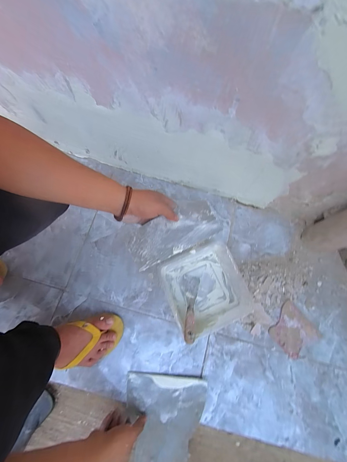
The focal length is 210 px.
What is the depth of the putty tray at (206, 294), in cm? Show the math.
Edge pixels: (187, 249), (222, 327)
Actual size ≈ 22.6 cm
Size in the image = √((222 − 187)² + (327 − 249)²) = 85 px
Depth = focal length × actual size / size in the image = 210 × 22.6 / 85 = 55.8 cm
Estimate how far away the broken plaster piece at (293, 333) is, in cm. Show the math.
Edge pixels: (284, 303), (317, 339)
Actual size ≈ 13.3 cm
Size in the image = √((317 − 284)² + (339 − 303)²) = 49 px
Depth = focal length × actual size / size in the image = 210 × 13.3 / 49 = 57.0 cm
